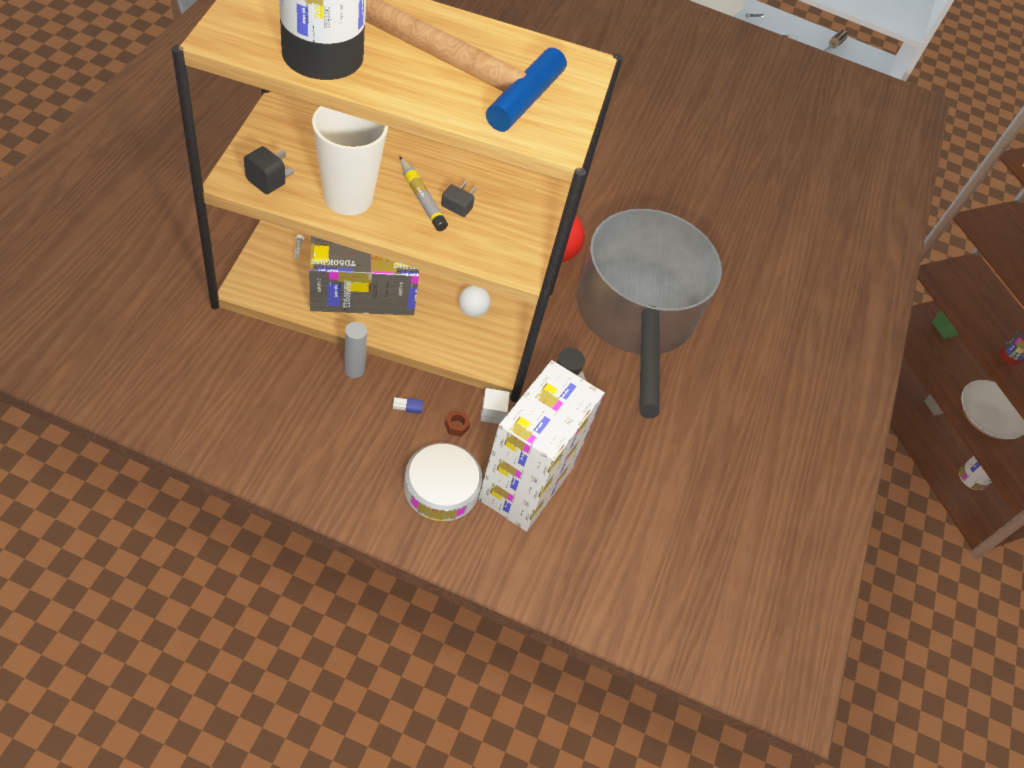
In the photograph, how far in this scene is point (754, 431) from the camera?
3.968ft

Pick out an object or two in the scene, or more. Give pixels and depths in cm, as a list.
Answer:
- can (442,481): 106.0 cm

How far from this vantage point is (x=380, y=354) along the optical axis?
3.869ft

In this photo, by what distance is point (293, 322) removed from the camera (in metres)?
1.173

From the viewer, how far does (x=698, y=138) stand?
1.514m

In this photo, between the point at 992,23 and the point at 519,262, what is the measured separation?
118.95 inches

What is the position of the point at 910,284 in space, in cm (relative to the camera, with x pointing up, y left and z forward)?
(14.4, -57.7, 140.3)

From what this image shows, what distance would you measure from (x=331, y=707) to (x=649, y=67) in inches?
48.06

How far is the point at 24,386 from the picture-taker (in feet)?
3.558

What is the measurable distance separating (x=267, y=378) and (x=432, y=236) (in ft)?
0.888

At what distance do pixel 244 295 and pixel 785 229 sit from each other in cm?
77.9

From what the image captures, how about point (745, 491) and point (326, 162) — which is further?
point (745, 491)

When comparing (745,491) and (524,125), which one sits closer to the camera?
(524,125)

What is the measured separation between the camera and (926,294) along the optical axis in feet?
8.271

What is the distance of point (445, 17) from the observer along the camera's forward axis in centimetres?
97.3

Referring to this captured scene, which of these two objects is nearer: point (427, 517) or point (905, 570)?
point (427, 517)

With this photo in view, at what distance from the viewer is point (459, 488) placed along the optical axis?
1.059 m

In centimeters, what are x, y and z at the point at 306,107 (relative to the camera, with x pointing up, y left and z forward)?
(32.2, 23.9, 112.9)
